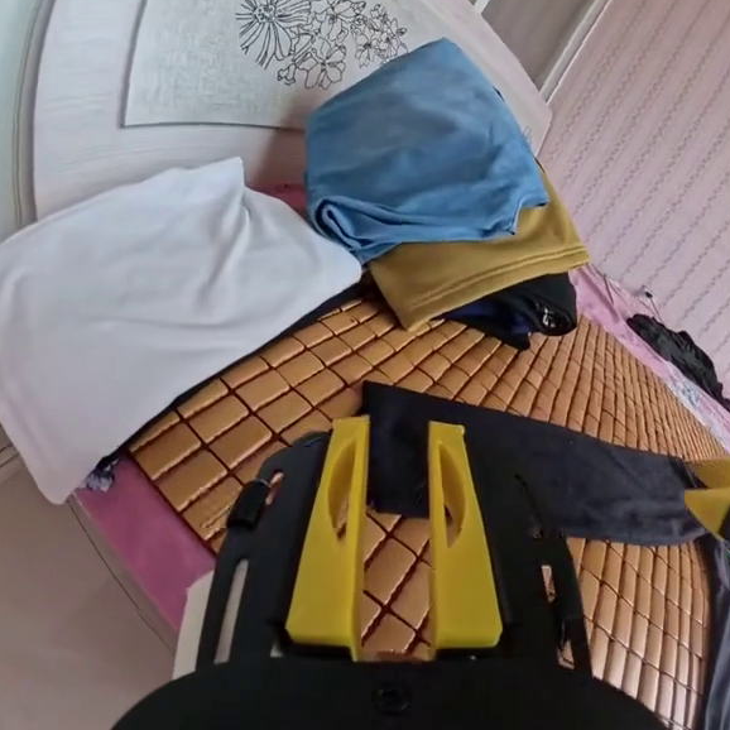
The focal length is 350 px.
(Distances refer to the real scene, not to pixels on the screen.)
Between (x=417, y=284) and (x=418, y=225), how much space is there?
2.98 inches

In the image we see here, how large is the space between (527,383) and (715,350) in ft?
7.549

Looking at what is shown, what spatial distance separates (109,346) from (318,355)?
8.36 inches

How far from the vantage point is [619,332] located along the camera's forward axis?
0.985 metres

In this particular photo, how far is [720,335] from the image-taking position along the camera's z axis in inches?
61.32

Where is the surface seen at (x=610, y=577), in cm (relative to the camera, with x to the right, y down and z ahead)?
(25.9, 21.9, 27.1)

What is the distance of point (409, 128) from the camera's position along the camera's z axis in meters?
0.451

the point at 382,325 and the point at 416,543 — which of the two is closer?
the point at 416,543

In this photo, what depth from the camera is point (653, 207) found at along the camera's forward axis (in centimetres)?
162.9

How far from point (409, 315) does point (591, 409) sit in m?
0.358

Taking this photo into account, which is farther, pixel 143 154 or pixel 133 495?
pixel 143 154

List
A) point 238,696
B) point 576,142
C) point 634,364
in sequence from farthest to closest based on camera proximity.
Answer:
point 576,142, point 634,364, point 238,696

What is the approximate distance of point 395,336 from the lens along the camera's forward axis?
0.470m

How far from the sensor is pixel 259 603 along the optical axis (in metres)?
0.061

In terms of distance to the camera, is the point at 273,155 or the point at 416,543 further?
the point at 273,155

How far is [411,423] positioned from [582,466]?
0.243 m

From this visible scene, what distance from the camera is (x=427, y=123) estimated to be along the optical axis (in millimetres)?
439

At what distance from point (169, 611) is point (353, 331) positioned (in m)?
0.355

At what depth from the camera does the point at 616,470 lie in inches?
16.00

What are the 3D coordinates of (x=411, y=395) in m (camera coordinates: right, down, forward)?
(0.050, 0.033, 0.381)

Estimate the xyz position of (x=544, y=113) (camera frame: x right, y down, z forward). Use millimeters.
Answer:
(1019, -1579, 1706)

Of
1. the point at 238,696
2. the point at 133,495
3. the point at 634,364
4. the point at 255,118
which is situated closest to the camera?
the point at 238,696

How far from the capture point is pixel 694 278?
1594 mm
